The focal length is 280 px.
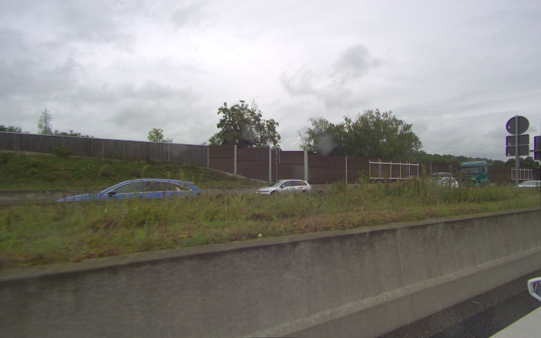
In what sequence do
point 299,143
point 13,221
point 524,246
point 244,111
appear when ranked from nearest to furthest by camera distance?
point 13,221 < point 524,246 < point 244,111 < point 299,143

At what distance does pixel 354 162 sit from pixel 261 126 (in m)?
13.4

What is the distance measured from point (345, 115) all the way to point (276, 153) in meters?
34.9

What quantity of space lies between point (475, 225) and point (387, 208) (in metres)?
1.38

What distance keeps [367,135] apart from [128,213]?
55.5m

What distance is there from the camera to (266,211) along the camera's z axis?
13.6 feet

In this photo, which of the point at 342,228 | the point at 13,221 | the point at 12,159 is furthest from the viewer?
the point at 12,159

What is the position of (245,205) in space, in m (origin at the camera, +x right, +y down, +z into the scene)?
(-0.51, 0.63, 5.19)

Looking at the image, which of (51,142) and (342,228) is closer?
(342,228)

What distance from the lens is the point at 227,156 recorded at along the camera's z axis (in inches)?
1244

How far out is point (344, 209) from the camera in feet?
16.0

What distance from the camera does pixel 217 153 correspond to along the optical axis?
104 ft

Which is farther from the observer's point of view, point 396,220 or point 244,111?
point 244,111

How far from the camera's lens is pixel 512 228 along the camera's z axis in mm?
4384

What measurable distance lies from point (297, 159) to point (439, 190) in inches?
943

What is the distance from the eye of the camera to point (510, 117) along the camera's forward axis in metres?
11.6

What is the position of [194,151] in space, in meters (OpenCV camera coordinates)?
(-8.76, -2.12, 31.23)

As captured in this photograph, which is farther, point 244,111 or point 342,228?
point 244,111

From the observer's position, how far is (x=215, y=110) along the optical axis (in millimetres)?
39600

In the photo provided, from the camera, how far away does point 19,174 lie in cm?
2074

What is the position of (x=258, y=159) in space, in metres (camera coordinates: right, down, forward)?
(-1.60, -1.23, 31.14)

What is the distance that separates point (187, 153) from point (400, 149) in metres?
40.3

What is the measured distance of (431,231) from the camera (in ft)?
10.9
